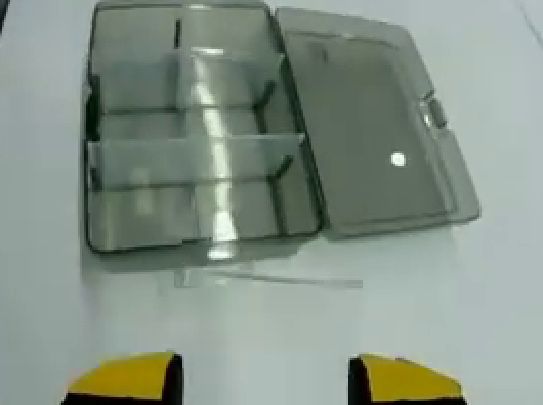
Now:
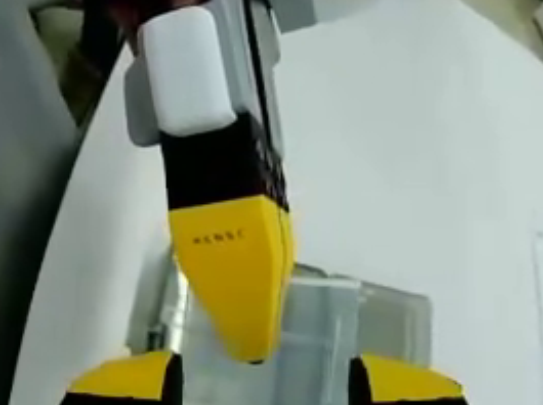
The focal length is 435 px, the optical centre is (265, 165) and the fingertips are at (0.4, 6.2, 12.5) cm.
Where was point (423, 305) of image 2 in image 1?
[403, 38]
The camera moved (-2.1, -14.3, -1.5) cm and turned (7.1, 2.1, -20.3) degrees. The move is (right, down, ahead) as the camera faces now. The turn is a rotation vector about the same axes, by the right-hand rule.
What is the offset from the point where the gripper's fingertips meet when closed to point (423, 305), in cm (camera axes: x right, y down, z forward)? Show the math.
Match in image 1: (403, 38)
Lens distortion: too large to triangulate
Depth by eye ≈ 34.6 cm
Right of the camera ≈ 13.7 cm
Down from the camera ≈ 12.2 cm
From the fingertips = (right, down, depth) - fingertips = (13.7, 12.2, 34.6) - (0.4, 6.2, 12.5) = (13.3, 6.0, 22.1) cm
Would closing now pinch that exact spot? no
